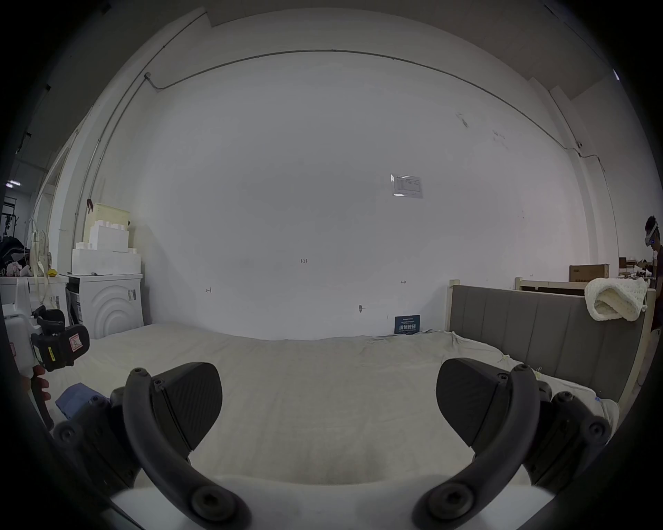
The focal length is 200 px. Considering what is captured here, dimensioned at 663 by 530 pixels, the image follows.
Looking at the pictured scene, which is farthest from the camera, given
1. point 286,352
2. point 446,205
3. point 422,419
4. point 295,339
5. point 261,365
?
point 446,205

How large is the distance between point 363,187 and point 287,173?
0.50 metres

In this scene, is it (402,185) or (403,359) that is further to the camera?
(402,185)

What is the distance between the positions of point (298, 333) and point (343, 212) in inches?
30.84

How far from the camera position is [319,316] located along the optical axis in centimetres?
113.7

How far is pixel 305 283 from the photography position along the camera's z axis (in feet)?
3.75

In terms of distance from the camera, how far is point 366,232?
1169 millimetres

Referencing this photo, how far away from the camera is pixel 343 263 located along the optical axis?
115.7 cm

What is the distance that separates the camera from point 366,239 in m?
1.17

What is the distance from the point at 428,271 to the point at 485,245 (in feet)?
1.94

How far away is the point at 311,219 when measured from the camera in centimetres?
115.8

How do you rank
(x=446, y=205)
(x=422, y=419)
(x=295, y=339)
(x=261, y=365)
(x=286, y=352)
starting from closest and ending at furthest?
(x=422, y=419), (x=261, y=365), (x=286, y=352), (x=295, y=339), (x=446, y=205)

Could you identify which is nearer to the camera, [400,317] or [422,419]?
[422,419]

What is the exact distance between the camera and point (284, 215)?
1.15m

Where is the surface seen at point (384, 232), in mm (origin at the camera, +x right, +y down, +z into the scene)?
(324, -205, 1174)

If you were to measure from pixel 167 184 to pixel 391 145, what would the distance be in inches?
69.11

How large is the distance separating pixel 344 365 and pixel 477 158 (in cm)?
187.0

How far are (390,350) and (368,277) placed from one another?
1.482 feet

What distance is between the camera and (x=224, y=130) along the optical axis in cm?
114.7

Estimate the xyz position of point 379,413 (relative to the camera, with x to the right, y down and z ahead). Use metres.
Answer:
(0.131, 0.408, 0.433)

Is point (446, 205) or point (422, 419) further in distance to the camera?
point (446, 205)

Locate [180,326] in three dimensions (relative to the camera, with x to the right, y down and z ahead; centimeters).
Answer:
(-102.9, 41.1, 103.2)

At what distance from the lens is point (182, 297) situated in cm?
110.6
